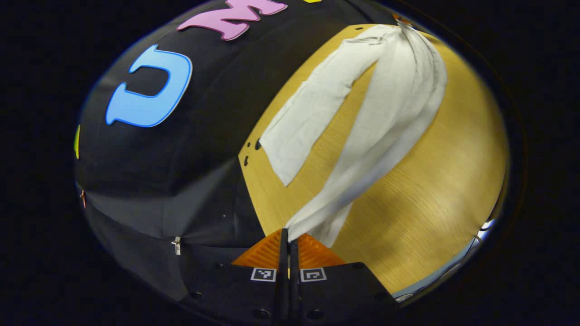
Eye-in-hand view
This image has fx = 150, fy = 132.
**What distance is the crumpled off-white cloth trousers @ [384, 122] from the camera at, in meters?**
Approximately 0.199 meters

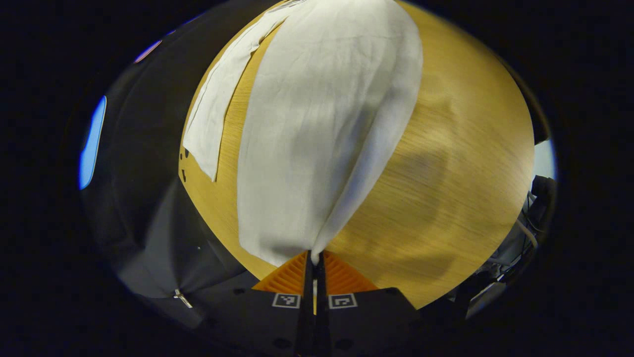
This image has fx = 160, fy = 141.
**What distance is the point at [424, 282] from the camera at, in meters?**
Approximately 0.089 meters

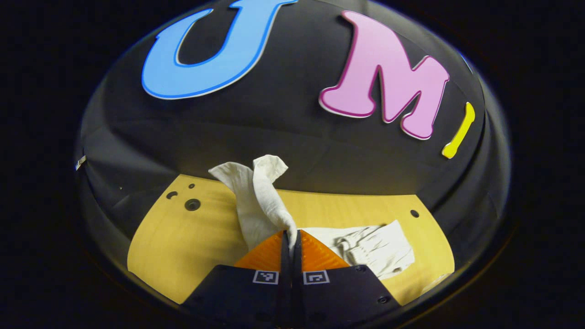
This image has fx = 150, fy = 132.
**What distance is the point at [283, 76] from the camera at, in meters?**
Approximately 0.196 meters

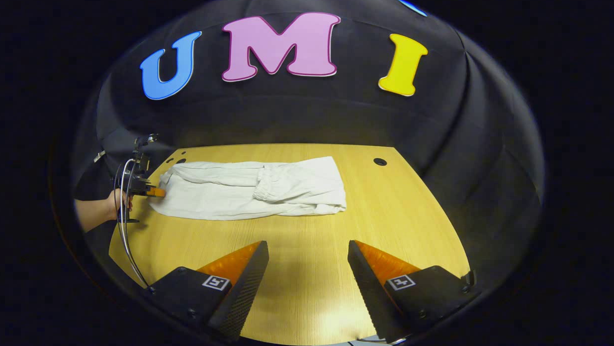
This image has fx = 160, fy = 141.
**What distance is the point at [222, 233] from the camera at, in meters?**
Approximately 0.330 meters

